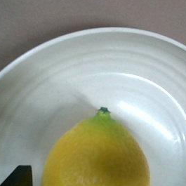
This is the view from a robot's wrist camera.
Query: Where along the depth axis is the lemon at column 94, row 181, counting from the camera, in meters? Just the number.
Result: 0.14
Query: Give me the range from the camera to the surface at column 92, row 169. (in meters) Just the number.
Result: 0.14
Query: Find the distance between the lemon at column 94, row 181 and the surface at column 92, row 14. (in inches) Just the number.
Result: 4
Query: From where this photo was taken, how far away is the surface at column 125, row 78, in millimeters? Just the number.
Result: 176
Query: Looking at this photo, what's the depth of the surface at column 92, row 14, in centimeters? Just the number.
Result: 17
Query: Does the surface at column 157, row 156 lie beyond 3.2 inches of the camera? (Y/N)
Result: Y.
